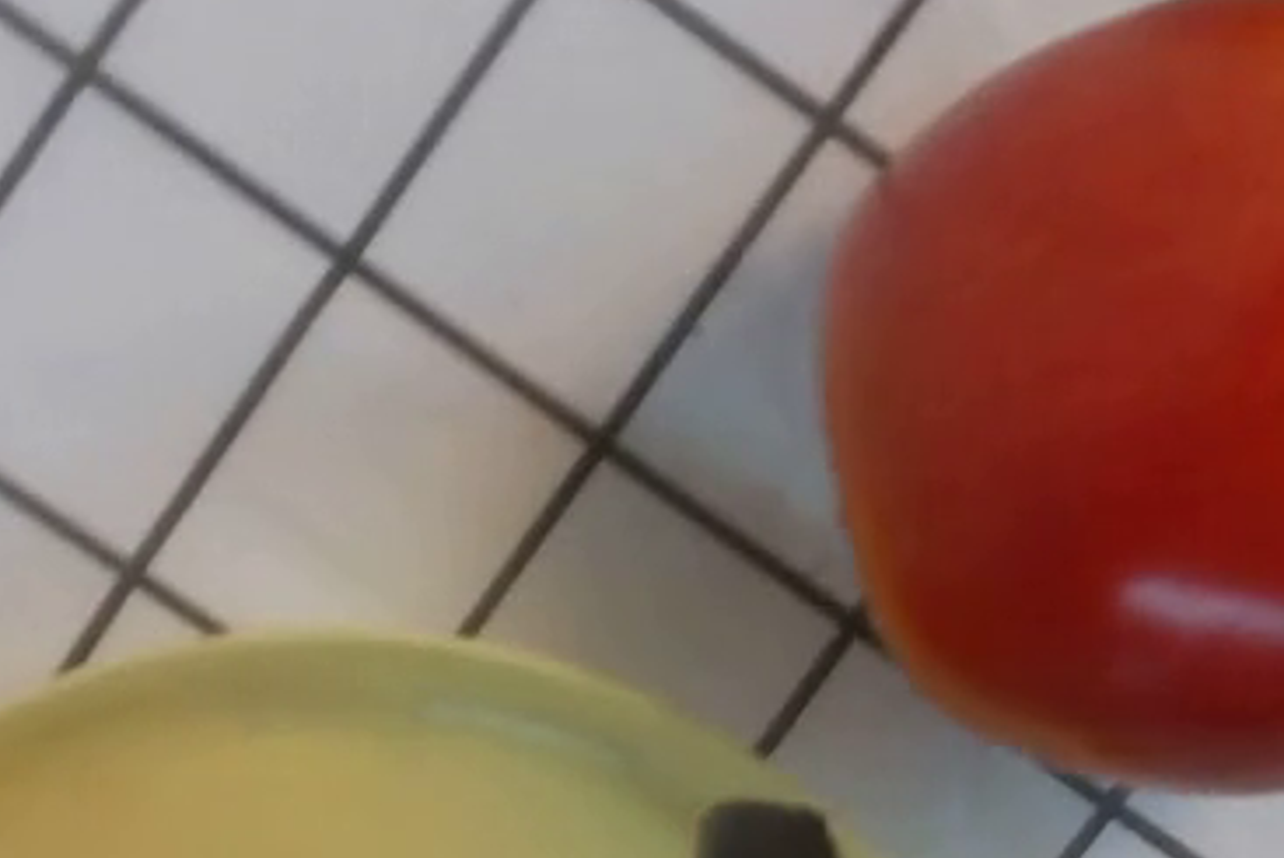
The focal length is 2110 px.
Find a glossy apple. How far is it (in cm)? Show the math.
Pixel: (1212, 414)
Edge pixels: (1165, 6), (1252, 785)
Span in the image = √((1252 − 1165)² + (785 − 6)²) = 784 px
Physical span ≈ 7.7 cm
Depth = focal length × physical span / span in the image = 2110 × 7.7 / 784 = 20.7 cm
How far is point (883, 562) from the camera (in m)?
0.21
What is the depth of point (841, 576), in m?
0.27
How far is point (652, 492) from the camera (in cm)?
27.1
